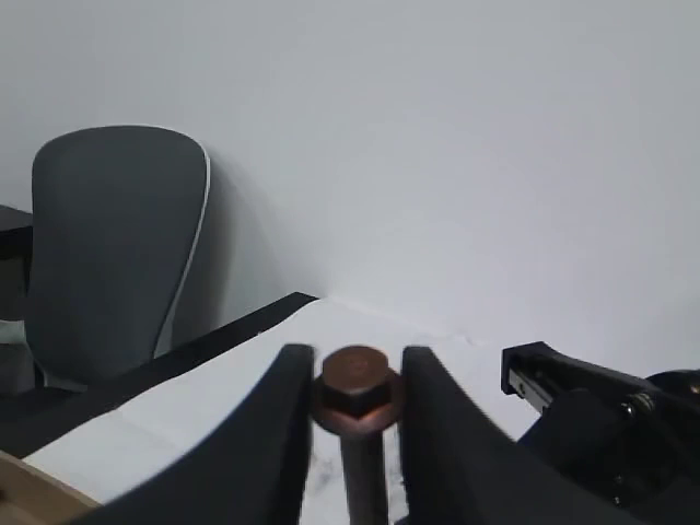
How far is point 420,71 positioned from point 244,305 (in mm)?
546

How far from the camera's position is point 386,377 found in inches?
3.98

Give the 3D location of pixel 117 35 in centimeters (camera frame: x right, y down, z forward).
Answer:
(-42.6, -37.2, 99.5)

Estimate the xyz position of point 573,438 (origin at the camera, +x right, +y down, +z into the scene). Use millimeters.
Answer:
(64, 57, 157)

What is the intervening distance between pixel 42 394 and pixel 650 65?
1.162 m

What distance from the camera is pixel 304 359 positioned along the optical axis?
105 millimetres

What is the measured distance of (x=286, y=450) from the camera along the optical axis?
80 mm

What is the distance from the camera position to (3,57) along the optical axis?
3.924 ft

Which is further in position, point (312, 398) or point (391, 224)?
point (391, 224)

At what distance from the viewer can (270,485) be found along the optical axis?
0.219ft

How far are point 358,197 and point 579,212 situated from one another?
0.313 metres

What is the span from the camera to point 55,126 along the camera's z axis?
1.169m

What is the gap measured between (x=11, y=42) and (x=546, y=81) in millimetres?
1118

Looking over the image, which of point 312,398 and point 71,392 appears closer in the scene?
point 312,398

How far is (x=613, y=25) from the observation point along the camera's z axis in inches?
22.90

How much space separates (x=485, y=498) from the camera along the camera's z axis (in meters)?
0.064

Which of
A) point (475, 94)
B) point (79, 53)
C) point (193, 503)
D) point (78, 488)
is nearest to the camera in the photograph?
point (193, 503)

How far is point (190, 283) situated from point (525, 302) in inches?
26.11

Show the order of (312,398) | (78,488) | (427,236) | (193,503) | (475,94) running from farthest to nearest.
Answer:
(427,236)
(475,94)
(78,488)
(312,398)
(193,503)

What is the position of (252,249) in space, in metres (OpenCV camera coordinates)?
(-0.177, 0.019, 0.968)

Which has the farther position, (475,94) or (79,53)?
(79,53)

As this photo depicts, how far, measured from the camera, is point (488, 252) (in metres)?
0.728

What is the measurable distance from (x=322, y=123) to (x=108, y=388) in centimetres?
46.2
